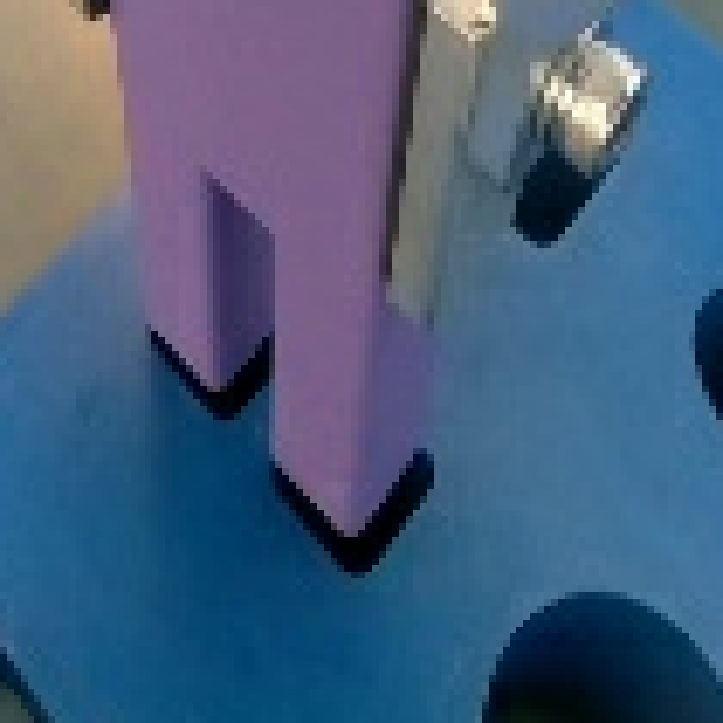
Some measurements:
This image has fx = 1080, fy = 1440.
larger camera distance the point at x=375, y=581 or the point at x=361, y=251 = point at x=375, y=581
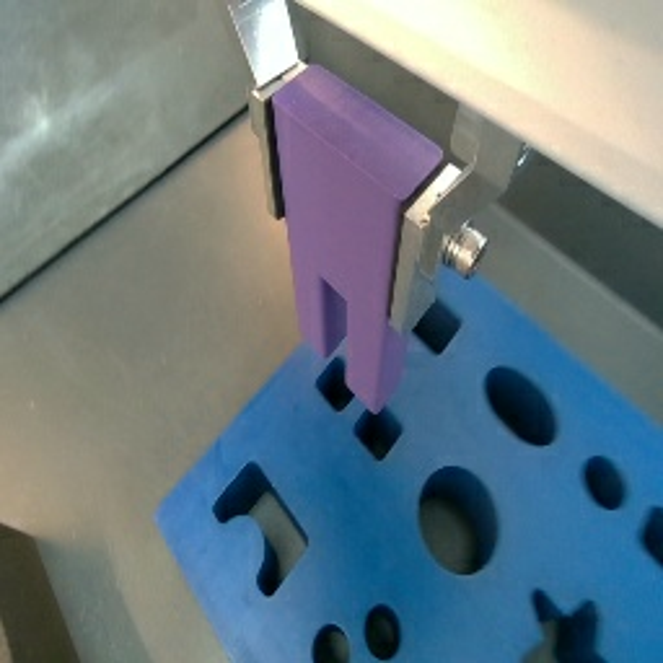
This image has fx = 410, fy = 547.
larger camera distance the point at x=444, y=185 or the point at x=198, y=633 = point at x=198, y=633
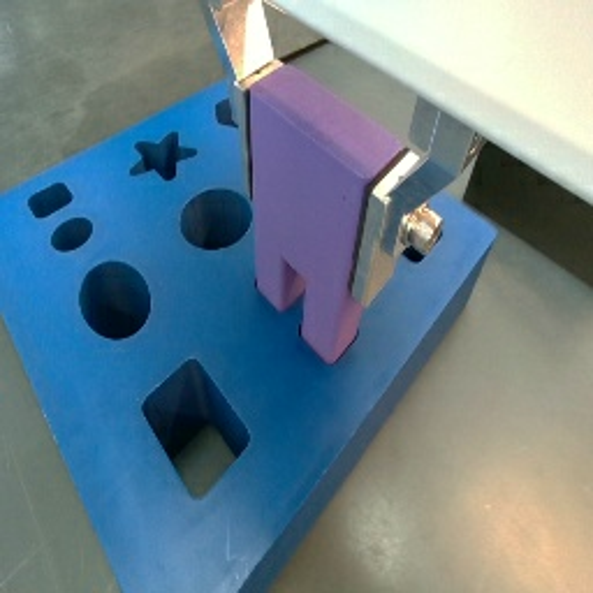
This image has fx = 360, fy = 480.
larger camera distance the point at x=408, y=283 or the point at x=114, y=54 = point at x=114, y=54
